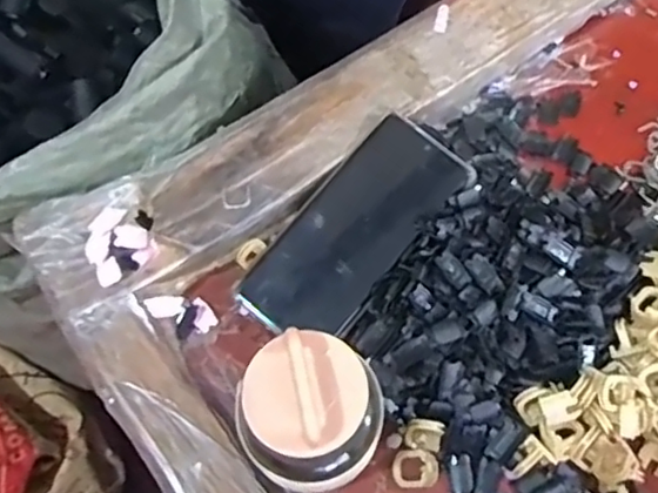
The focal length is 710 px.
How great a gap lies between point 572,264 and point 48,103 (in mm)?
480

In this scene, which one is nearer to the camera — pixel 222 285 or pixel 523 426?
pixel 523 426

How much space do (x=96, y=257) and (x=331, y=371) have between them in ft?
0.68

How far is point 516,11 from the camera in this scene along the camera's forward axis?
0.52m

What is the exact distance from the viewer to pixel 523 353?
43.1cm

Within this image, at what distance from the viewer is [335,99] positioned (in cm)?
50.2

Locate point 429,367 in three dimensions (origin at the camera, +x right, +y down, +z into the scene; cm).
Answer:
(6.1, 7.4, 43.4)

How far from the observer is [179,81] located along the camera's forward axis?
0.53m

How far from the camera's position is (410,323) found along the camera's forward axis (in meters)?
0.44

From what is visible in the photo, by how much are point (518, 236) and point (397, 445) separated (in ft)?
0.49

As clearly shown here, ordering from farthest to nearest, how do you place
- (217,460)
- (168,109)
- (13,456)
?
(13,456)
(168,109)
(217,460)

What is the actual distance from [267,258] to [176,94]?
6.19 inches

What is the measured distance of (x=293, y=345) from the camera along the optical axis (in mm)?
334

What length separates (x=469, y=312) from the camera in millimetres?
436

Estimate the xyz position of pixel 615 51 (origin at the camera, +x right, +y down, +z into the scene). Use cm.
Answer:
(22.6, -15.5, 55.3)

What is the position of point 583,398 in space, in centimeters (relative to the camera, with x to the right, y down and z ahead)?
(15.1, 9.0, 41.9)

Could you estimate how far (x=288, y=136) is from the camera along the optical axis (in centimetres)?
49.2

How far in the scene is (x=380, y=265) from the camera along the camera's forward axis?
46.2 centimetres

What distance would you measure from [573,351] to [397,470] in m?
0.13

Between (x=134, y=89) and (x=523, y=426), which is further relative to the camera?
(x=134, y=89)

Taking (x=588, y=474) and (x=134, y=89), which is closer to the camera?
(x=588, y=474)

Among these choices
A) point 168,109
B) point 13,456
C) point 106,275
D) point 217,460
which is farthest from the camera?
point 13,456

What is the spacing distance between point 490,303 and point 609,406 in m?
0.09
